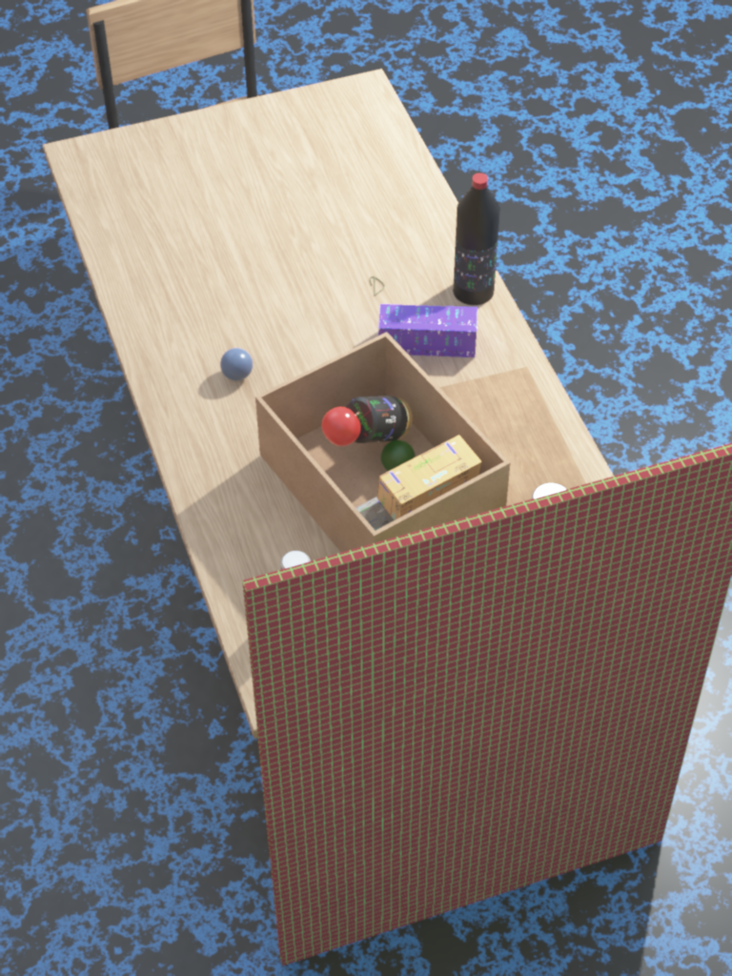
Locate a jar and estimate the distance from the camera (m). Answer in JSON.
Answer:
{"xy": [381, 417], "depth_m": 3.329}

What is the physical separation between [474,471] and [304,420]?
39.5 centimetres

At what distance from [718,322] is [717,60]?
3.722ft

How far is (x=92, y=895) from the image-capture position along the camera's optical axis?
3689 mm

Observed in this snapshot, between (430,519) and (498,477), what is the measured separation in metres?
0.154

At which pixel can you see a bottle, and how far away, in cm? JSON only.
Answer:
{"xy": [476, 244], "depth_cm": 358.8}

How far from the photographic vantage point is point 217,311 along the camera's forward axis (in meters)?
3.716

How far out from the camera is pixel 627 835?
3.682 metres

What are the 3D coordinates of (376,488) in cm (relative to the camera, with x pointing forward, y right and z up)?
(340.3, 1.9, -0.1)

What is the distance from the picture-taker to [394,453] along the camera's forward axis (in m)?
3.378

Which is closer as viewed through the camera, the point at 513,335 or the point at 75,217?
the point at 513,335

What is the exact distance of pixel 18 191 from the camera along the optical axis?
5.080 metres

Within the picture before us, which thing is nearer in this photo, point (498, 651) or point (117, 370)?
point (498, 651)

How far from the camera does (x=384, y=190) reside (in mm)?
3954

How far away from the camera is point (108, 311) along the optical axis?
371.8cm

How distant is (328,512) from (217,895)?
0.938 metres

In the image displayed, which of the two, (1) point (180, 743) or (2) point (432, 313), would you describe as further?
(1) point (180, 743)

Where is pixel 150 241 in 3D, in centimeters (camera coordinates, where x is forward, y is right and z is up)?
(385.2, -47.0, 53.7)

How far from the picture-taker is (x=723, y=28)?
5547mm
